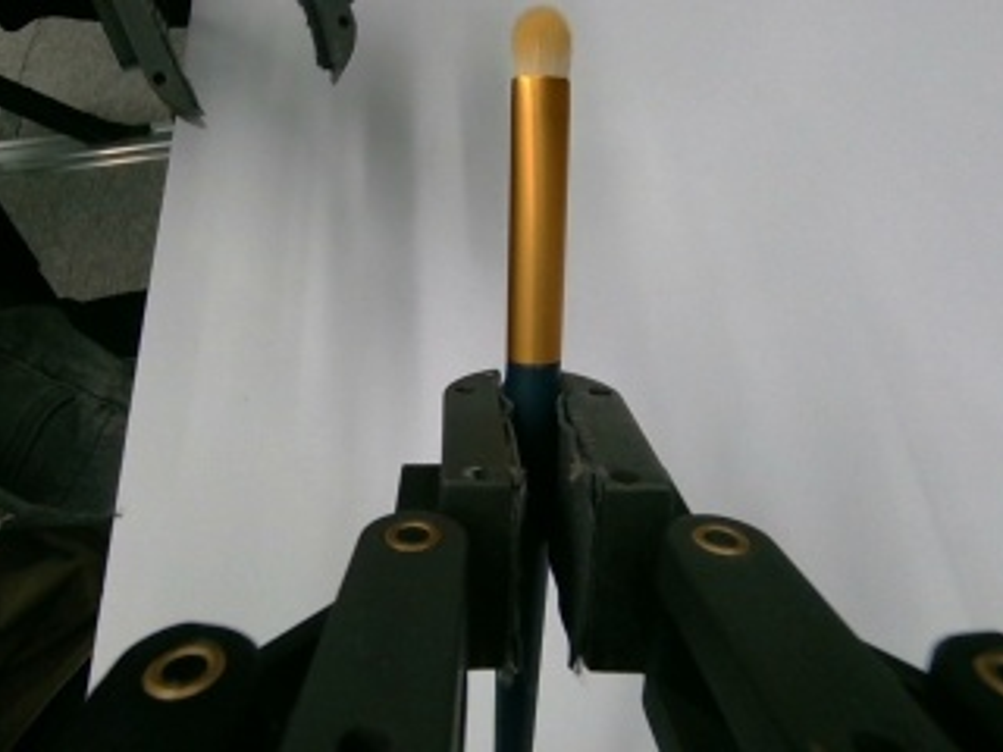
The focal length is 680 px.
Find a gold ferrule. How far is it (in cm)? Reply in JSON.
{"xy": [537, 189], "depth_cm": 8.8}
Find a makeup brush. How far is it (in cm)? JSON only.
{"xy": [543, 42], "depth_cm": 8.6}
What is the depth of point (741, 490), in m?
0.216
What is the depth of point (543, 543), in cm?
9.1
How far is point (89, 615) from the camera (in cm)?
33.8
